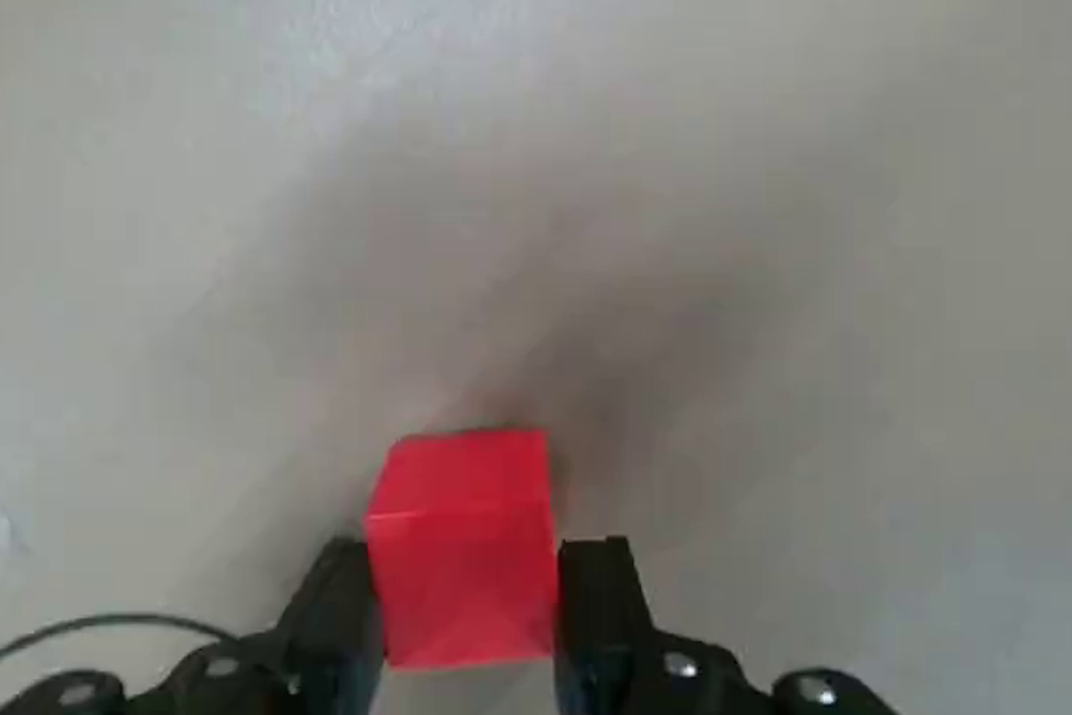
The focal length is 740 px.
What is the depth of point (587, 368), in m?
0.168
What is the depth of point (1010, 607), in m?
0.188
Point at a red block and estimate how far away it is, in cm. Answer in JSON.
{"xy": [463, 556], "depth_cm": 13.1}
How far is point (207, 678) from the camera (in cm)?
9.8
